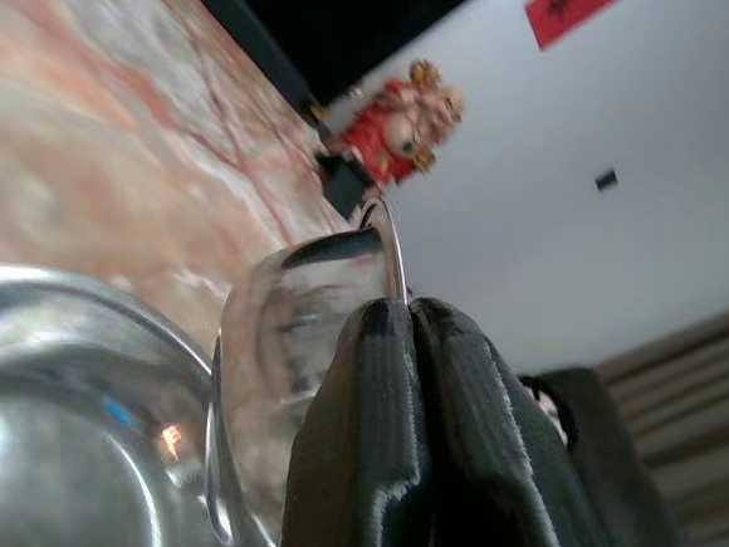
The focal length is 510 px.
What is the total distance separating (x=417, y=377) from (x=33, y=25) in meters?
0.38

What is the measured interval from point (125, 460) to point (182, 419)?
0.98 inches

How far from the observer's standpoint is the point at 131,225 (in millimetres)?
300

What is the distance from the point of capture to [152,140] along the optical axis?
0.38 metres

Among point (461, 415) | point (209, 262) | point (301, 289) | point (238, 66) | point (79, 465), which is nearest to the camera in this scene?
point (461, 415)

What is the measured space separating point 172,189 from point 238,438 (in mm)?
270

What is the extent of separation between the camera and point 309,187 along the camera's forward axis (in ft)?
2.25

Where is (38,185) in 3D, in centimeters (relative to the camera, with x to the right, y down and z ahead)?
(-16.4, -4.4, 25.2)

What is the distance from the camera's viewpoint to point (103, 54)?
37.8cm

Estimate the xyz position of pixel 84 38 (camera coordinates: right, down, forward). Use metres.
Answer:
(-0.205, -0.172, 0.368)

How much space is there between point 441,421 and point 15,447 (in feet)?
0.52

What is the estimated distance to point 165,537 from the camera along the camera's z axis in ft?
0.62

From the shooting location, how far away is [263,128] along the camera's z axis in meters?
0.62

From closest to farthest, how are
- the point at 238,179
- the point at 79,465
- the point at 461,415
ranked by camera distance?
the point at 461,415 → the point at 79,465 → the point at 238,179

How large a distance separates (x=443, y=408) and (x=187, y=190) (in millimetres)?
357

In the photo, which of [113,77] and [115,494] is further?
[113,77]

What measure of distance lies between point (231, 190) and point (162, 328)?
27.5 cm

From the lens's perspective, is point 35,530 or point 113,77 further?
point 113,77

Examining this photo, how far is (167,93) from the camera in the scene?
1.434 ft

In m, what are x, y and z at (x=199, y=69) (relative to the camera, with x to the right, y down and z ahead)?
(-0.175, -0.215, 0.533)

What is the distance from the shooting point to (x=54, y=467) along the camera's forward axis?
16.7 centimetres

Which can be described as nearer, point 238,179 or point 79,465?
point 79,465

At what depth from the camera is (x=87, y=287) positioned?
183 mm
